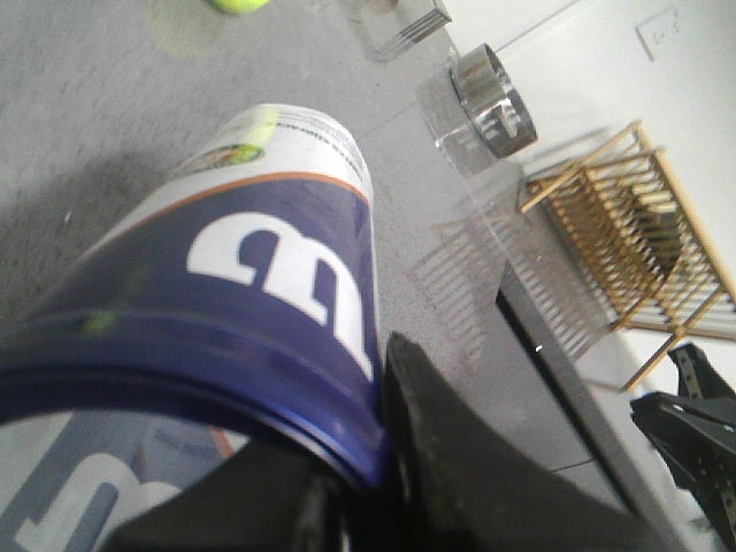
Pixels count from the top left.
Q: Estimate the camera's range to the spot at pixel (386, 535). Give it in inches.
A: 3.3
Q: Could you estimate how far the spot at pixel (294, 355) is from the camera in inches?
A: 3.5
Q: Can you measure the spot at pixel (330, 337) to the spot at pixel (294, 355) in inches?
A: 0.5
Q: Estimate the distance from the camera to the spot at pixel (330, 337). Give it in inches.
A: 3.9
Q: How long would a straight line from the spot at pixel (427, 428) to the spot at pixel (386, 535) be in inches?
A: 0.7
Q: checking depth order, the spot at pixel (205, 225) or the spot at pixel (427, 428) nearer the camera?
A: spot at pixel (427, 428)
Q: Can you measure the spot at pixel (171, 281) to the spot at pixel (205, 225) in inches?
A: 0.8
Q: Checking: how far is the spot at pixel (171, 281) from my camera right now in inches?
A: 3.8
